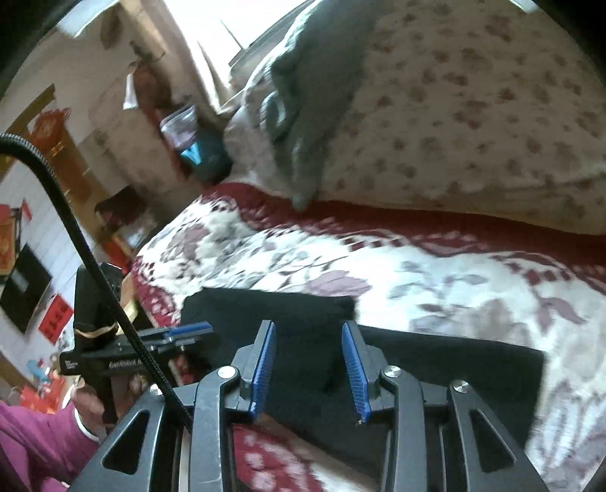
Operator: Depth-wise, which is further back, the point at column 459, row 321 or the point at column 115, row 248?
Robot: point at column 115, row 248
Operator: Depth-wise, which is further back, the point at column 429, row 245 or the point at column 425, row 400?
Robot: point at column 429, row 245
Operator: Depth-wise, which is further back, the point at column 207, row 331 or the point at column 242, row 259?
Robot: point at column 242, row 259
